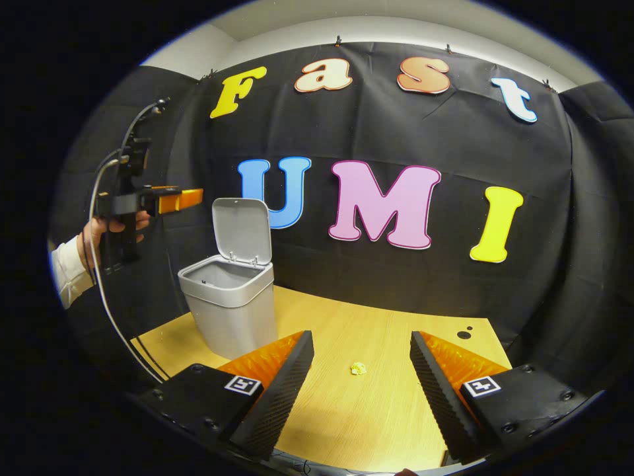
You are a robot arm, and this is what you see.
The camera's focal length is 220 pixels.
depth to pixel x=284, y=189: 0.793 meters
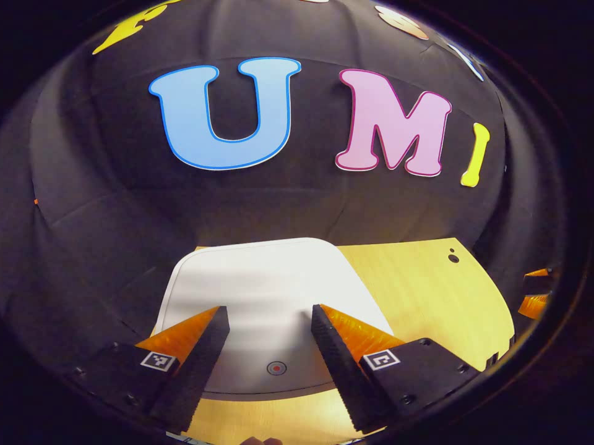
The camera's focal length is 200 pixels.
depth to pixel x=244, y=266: 0.229 meters
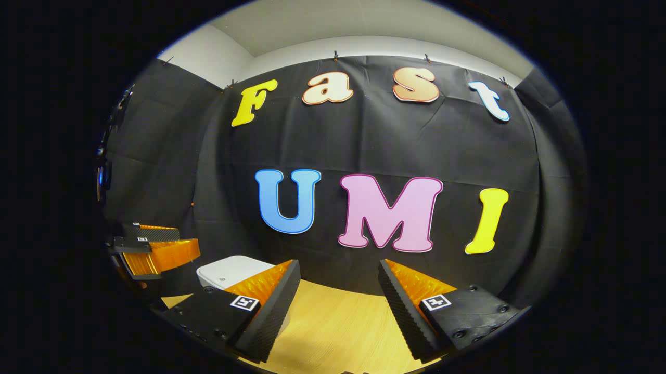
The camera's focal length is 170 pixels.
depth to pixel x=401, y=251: 0.545 meters
